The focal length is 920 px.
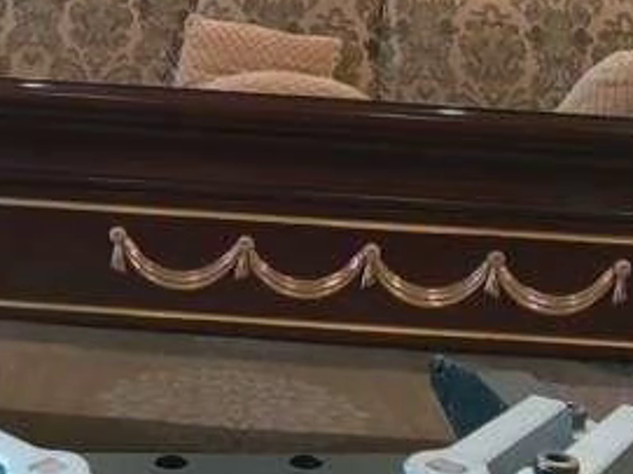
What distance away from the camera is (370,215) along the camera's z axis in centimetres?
82.1

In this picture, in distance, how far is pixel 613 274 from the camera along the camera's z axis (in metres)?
0.857

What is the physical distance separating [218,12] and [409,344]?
6.304 feet

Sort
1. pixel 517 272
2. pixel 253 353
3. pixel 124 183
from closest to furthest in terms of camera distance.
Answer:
pixel 124 183
pixel 517 272
pixel 253 353

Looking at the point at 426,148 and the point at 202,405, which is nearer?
the point at 426,148

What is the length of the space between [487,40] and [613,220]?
1892 mm

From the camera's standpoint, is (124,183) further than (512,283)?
No

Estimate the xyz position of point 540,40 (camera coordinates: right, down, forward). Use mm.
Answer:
(622, -557, 2667)

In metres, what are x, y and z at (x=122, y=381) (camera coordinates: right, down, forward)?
(-0.356, 0.265, 1.669)

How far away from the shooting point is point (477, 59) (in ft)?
8.668

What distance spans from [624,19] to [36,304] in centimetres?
231.2

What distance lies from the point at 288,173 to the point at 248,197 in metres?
0.040

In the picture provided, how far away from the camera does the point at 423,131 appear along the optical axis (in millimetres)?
790

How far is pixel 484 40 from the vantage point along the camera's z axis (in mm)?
2647

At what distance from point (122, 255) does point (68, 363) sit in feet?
3.297

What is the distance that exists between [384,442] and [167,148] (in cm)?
84.7

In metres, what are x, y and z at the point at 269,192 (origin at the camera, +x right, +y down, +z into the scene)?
(-0.042, -0.039, 0.806)

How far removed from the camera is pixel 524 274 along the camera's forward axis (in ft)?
2.782

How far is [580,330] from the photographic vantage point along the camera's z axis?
865mm

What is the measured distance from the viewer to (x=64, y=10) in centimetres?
252.0

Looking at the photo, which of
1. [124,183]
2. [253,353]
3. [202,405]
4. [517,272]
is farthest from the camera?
[253,353]

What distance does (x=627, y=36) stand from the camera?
2.703 meters

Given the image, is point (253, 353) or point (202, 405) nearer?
point (202, 405)
